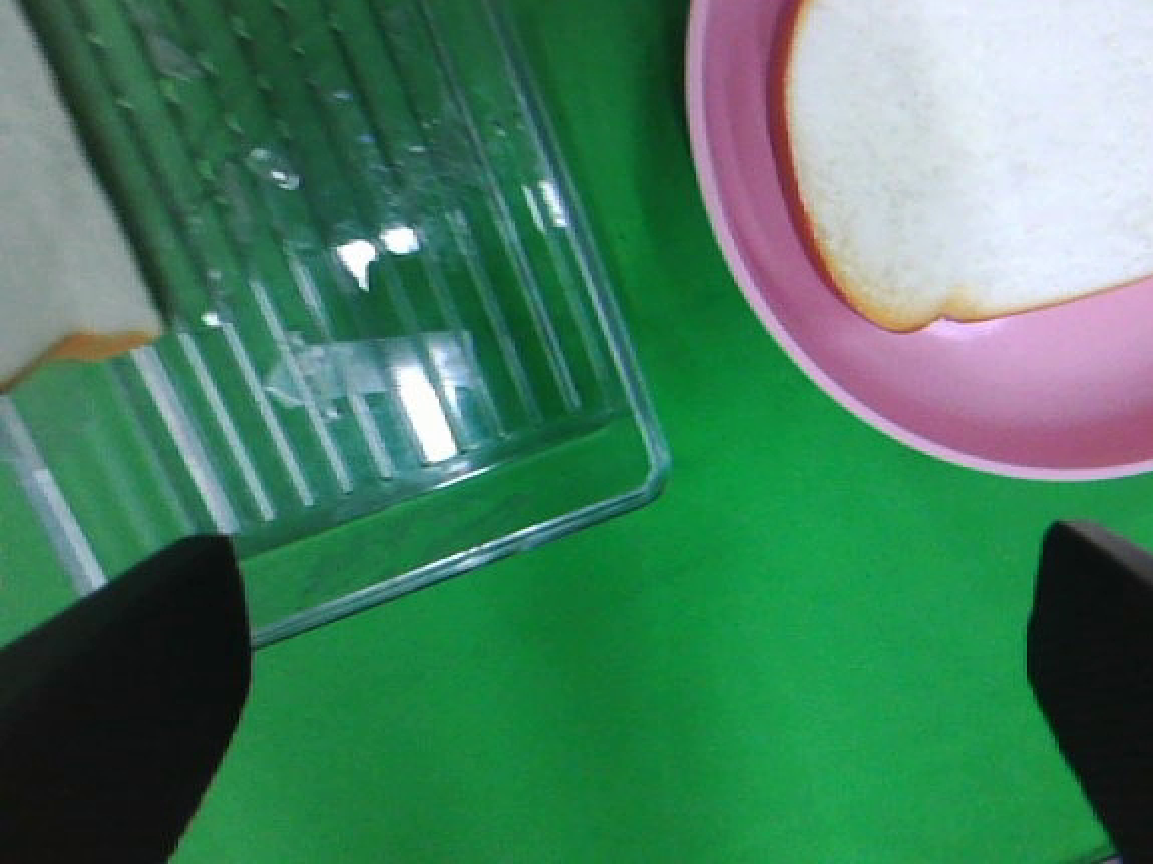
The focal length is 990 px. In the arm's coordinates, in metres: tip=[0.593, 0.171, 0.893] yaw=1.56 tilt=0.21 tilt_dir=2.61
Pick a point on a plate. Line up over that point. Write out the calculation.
Plate: at (1137, 377)
Where the gripper would land: (567, 347)
Offset right in the image ≈ 0.165 m
Offset up in the image ≈ -0.008 m
Image right, in the arm's axes = (cos(yaw), sin(yaw)) = (cos(1.56), sin(1.56)) = (0.011, 1.000)
Image up, in the arm's axes = (-sin(yaw), cos(yaw)) = (-1.000, 0.011)
Move = offset right · image right + offset up · image up = 0.165 · (0.011, 1.000) + (-0.008) · (-1.000, 0.011) = (0.010, 0.165) m
Target = tip + move = (0.593, 0.171) + (0.010, 0.165) = (0.603, 0.336) m
Length of the move = √(0.010² + 0.165²) = 0.165 m
Lined up before the move (within 0.02 m)? 0.165 ≥ 0.02, so no
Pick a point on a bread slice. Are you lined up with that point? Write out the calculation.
Bread slice: at (1031, 93)
Where the gripper would land: (567, 347)
Offset right in the image ≈ 0.117 m
Offset up in the image ≈ 0.070 m
Image right, in the arm's axes = (cos(yaw), sin(yaw)) = (cos(1.56), sin(1.56)) = (0.011, 1.000)
Image up, in the arm's axes = (-sin(yaw), cos(yaw)) = (-1.000, 0.011)
Move = offset right · image right + offset up · image up = 0.117 · (0.011, 1.000) + 0.070 · (-1.000, 0.011) = (-0.069, 0.118) m
Target = tip + move = (0.593, 0.171) + (-0.069, 0.118) = (0.524, 0.289) m
Length of the move = √((-0.069)² + 0.118²) = 0.137 m
Lined up (within 0.02 m)? 0.137 ≥ 0.02, so no
